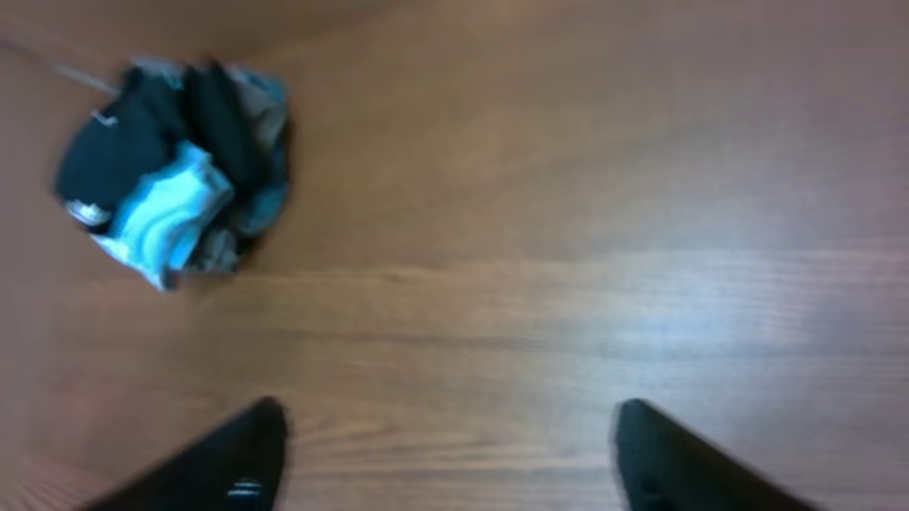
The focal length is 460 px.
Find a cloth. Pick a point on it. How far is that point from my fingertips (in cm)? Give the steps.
Where the fingertips would meet: pixel (449, 422), depth ≈ 9.5 cm
Cloth: pixel (175, 203), depth ≈ 49.9 cm
Forward = object depth - fingertip depth = 49.9 - 9.5 = 40.4 cm
Right of the fingertips ≈ -30.0 cm
Down from the fingertips ≈ -8.9 cm
Distance = √(forward² + right² + down²) = √(40.4² + (-30.0)² + (-8.9)²) = 51.1 cm
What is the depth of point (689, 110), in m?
0.406
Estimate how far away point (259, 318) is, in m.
0.586
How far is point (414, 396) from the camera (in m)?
0.459
